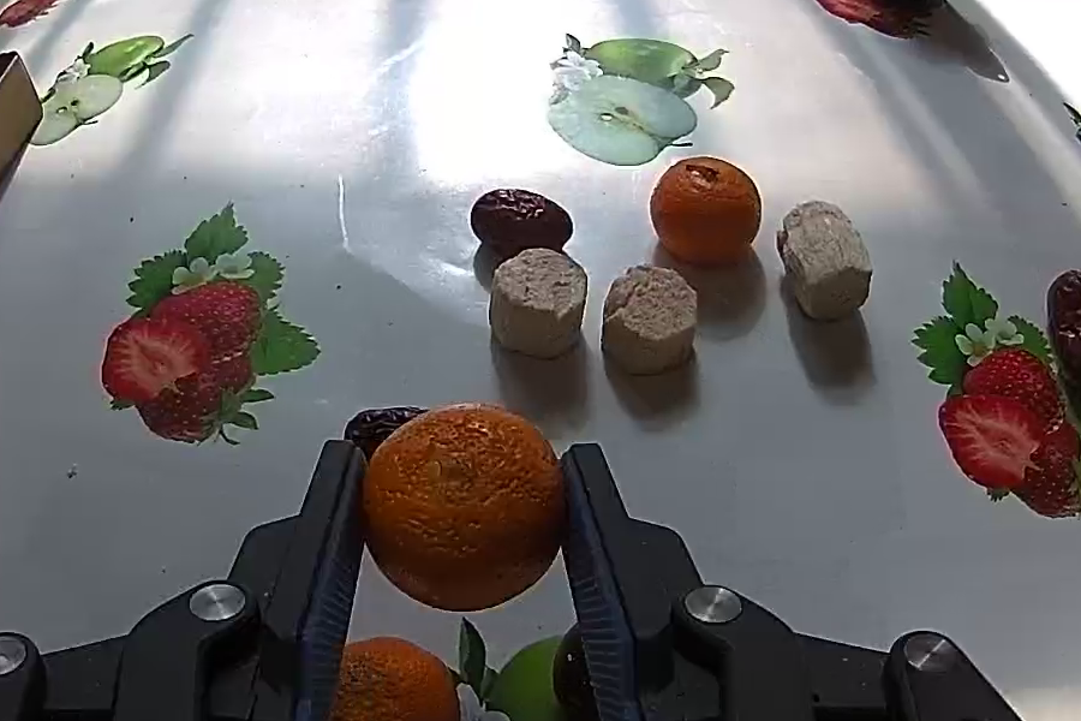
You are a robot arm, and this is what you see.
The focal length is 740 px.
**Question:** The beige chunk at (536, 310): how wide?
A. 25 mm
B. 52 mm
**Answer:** A

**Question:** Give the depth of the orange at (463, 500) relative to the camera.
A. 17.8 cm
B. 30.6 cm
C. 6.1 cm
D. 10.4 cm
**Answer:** D

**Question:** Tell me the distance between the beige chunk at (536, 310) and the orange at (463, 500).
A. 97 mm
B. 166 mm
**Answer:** A

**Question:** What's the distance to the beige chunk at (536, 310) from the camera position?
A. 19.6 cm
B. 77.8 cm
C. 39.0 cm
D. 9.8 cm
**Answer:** A

